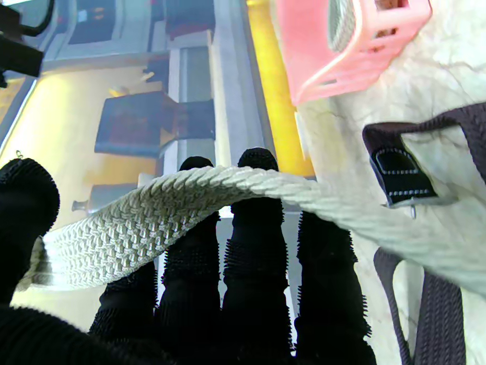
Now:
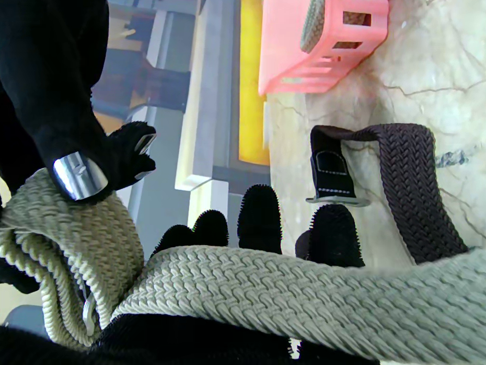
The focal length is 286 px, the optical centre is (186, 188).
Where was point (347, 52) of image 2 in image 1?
[386, 40]
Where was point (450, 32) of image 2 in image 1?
out of view
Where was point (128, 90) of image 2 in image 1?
[155, 129]
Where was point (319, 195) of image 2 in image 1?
[392, 201]
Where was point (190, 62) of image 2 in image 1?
[211, 89]
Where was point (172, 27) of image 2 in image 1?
[188, 61]
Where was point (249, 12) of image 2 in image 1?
[260, 30]
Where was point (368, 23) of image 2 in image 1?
[404, 5]
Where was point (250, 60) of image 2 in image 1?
[270, 74]
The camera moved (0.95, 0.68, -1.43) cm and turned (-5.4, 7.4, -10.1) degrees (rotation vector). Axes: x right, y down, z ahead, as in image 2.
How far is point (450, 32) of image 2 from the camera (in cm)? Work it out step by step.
Match in image 1: out of view, so can't triangulate
Depth ≈ 17.0 cm
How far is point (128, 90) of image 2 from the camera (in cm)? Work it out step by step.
Match in image 1: (155, 129)
Lens distortion: small
Corrected for the turn = (155, 129) rotated by (5.4, -7.4, 10.1) degrees = (130, 91)
Parallax in x = 130 − 128 = 2 px, too small to triangulate
Depth ≈ 59.3 cm
